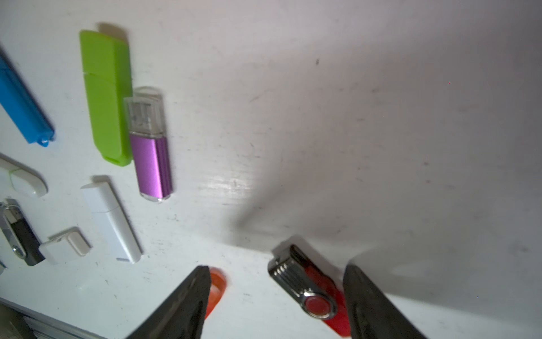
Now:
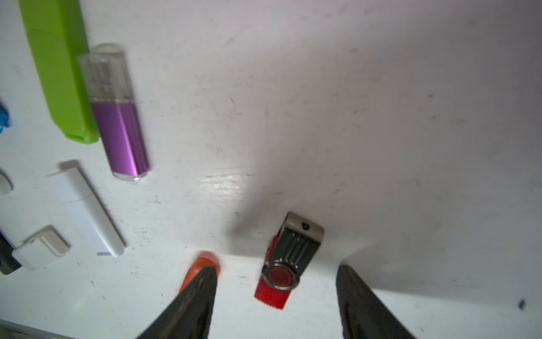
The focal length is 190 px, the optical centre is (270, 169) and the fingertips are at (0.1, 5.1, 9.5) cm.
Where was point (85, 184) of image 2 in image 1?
[113, 197]
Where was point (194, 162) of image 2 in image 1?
[213, 191]
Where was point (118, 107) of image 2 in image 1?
[153, 141]
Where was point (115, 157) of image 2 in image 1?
[145, 181]
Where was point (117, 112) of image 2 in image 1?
[151, 145]
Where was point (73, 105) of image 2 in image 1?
[114, 135]
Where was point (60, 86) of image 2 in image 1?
[105, 119]
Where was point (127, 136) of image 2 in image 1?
[157, 165]
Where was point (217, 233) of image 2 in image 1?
[227, 253]
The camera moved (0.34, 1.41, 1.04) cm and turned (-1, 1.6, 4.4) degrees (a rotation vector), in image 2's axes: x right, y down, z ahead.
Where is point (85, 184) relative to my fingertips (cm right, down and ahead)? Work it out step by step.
Same point in image 1: (113, 197)
Lens distortion: small
Without the rotation = (113, 197) rotated by (1, -1.6, -4.4) degrees = (107, 207)
Disparity in y = 207 - 184 = 23 px
Pixels from centre = 207 - 169 = 38 px
Depth = (focal length * move down - pixels from centre * move ahead) / disparity = (190 * 1.41 - 38 * 1.04) / 23 = (267.9 - 39.52) / 23 = 228.38 / 23 = 9.9 cm
Right of the camera = (x - centre x) * depth / focal length = (85 - 270) * 9.9 / 190 = -9.6 cm
Down from the camera = (y - centre y) * depth / focal length = (184 - 169) * 9.9 / 190 = 0.8 cm
Offset = (right, down, depth) - fingertips = (-9.6, 0.8, 9.9) - (0.1, 5.1, 9.5) = (-9.7, -4.3, 0.4) cm
Between the fingers? no
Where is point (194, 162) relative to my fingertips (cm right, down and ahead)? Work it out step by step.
Same point in image 1: (213, 191)
Lens distortion: small
Without the rotation = (213, 191) rotated by (1, -1.6, -4.4) degrees = (209, 192)
Disparity in y = 192 - 162 = 30 px
Pixels from centre = 192 - 169 = 23 px
Depth = (focal length * move down - pixels from centre * move ahead) / disparity = (190 * 1.41 - 23 * 1.04) / 30 = (267.9 - 23.92) / 30 = 243.98 / 30 = 8.1 cm
Right of the camera = (x - centre x) * depth / focal length = (194 - 270) * 8.1 / 190 = -3.2 cm
Down from the camera = (y - centre y) * depth / focal length = (162 - 169) * 8.1 / 190 = -0.3 cm
Offset = (right, down, depth) - fingertips = (-3.2, -0.3, 8.1) - (0.1, 5.1, 9.5) = (-3.3, -5.4, -1.4) cm
Between the fingers? no
